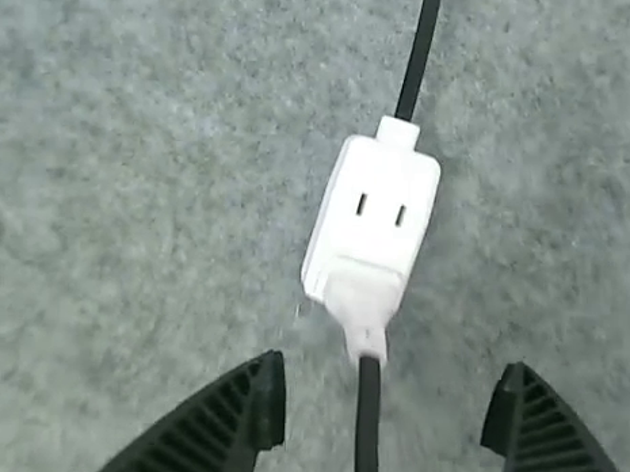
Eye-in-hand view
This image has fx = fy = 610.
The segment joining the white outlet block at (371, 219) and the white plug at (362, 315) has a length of 30 mm.
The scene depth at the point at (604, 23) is 224 mm.
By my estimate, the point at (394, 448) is 201 mm from the camera.
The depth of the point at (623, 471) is 213 mm.
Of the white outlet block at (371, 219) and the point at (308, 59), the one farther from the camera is the point at (308, 59).
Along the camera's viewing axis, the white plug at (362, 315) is 164 mm out.
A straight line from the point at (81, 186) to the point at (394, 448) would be 131 mm long.
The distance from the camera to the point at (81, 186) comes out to 191 mm.
